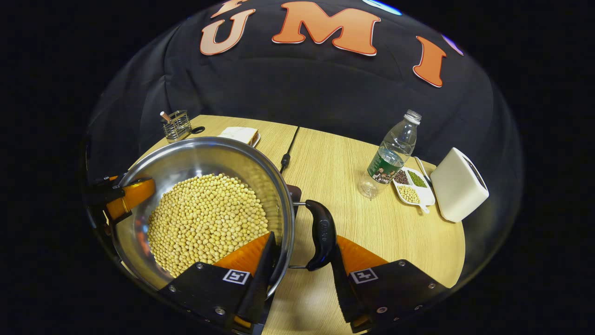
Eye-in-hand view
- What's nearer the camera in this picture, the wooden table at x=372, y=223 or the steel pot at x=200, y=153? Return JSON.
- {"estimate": "steel pot"}
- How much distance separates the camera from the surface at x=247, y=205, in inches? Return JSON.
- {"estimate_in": 8}
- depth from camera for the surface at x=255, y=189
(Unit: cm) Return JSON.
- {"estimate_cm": 20}
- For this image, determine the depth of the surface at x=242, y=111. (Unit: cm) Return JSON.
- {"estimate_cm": 48}
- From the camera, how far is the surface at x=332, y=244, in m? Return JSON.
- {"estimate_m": 0.11}
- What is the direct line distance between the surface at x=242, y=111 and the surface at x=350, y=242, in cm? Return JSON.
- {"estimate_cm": 56}
